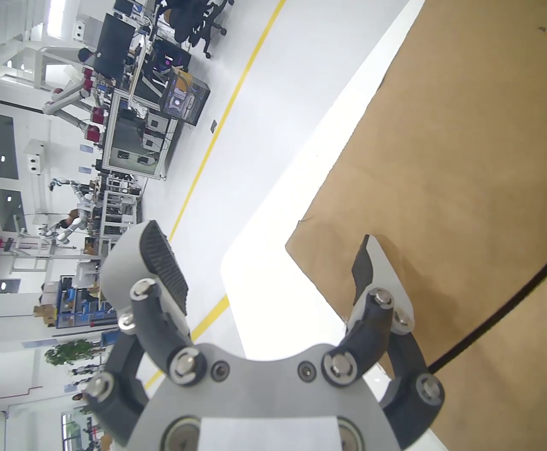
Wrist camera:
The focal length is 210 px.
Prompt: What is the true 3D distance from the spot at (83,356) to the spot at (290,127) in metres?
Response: 6.42

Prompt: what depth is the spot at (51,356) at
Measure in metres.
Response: 3.98

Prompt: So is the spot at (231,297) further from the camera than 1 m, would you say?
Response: No.

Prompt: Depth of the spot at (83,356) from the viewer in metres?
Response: 4.34

